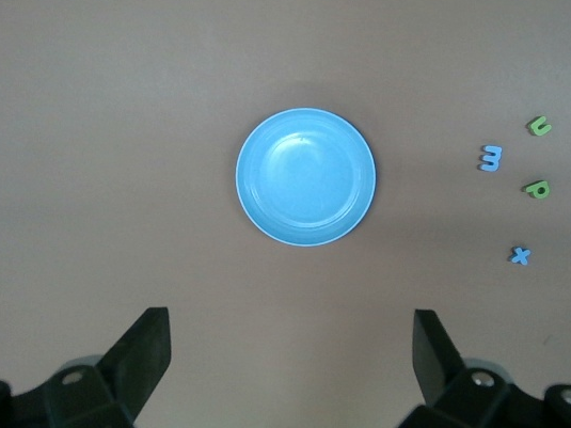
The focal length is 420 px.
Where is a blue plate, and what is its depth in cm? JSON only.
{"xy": [305, 177], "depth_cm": 61.2}
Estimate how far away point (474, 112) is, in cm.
59.9
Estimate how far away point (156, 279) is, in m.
0.642
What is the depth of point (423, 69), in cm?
59.2
